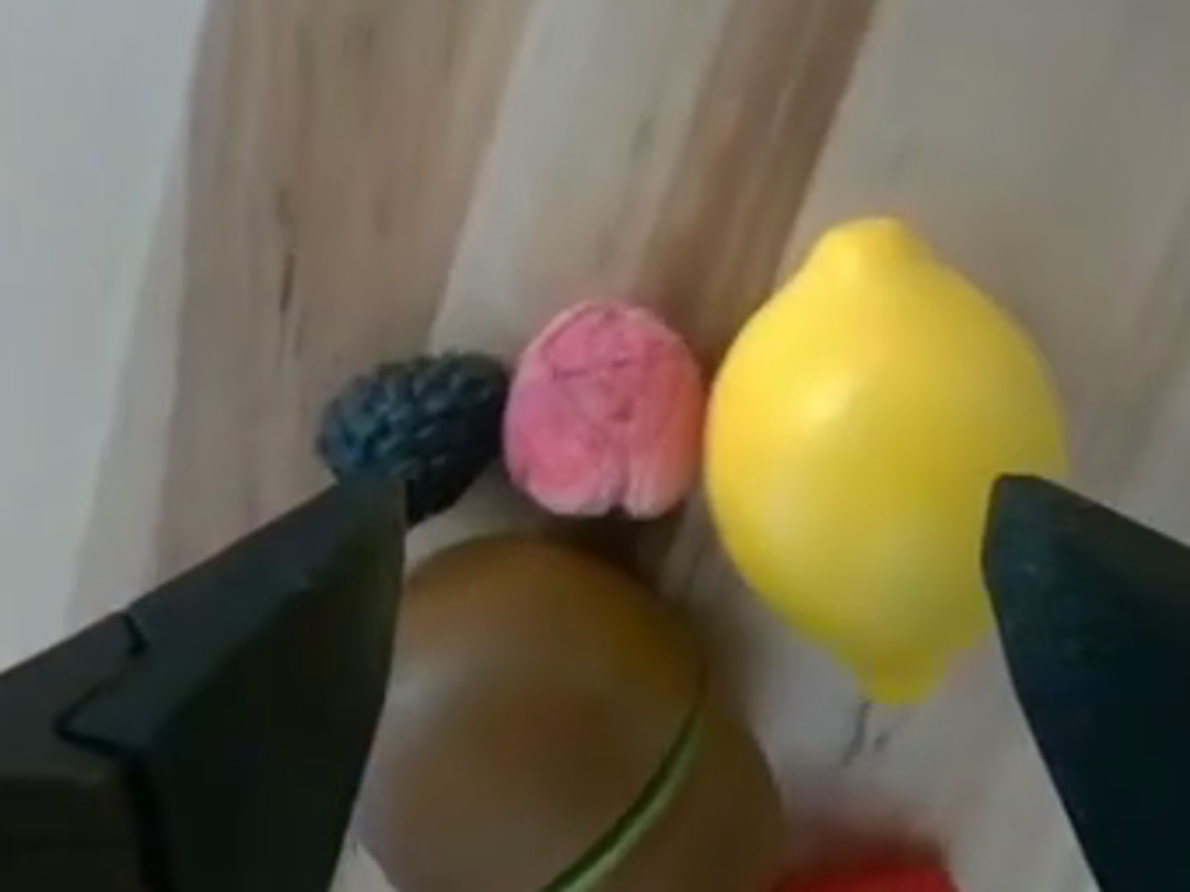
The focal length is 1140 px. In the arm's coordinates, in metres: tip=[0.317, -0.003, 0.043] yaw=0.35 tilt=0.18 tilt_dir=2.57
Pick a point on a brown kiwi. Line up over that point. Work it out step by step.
Brown kiwi: at (554, 743)
Going straight down, the gripper lands at: (728, 435)
Error right in the picture ~ -0.020 m
Error up in the picture ~ -0.035 m
Picture right, in the arm's axes = (cos(yaw), sin(yaw)) = (cos(0.35), sin(0.35)) = (0.939, 0.343)
Picture up, in the arm's axes = (-sin(yaw), cos(yaw)) = (-0.343, 0.939)
Move = error right * picture right + error up * picture up = -0.020 * (0.939, 0.343) + (-0.035) * (-0.343, 0.939) = (-0.007, -0.040) m
Goal = tip + move = (0.317, -0.003) + (-0.007, -0.040) = (0.310, -0.043) m
Length of the move = sqrt((-0.007)**2 + (-0.040)**2) = 0.041 m
Lined up already (within 0.02 m)? 0.041 >= 0.02, so no
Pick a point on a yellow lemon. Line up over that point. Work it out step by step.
Yellow lemon: at (876, 452)
Going straight down, the gripper lands at: (728, 435)
Error right in the picture ~ 0.017 m
Error up in the picture ~ 0.001 m
Picture right, in the arm's axes = (cos(yaw), sin(yaw)) = (cos(0.35), sin(0.35)) = (0.939, 0.343)
Picture up, in the arm's axes = (-sin(yaw), cos(yaw)) = (-0.343, 0.939)
Move = error right * picture right + error up * picture up = 0.017 * (0.939, 0.343) + 0.001 * (-0.343, 0.939) = (0.016, 0.007) m
Goal = tip + move = (0.317, -0.003) + (0.016, 0.007) = (0.333, 0.004) m
Length of the move = sqrt(0.016**2 + 0.007**2) = 0.017 m
Lined up already (within 0.02 m)? 0.017 < 0.02, so yes
